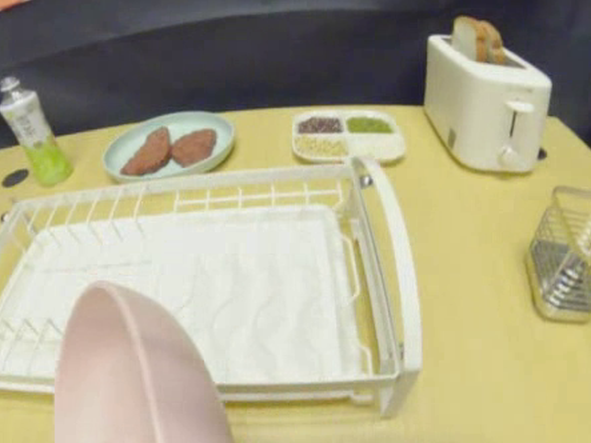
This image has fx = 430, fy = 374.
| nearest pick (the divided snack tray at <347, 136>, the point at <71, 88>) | divided snack tray at <347, 136> |
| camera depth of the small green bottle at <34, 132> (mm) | 549 |
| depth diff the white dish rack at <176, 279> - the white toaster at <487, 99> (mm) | -87 |
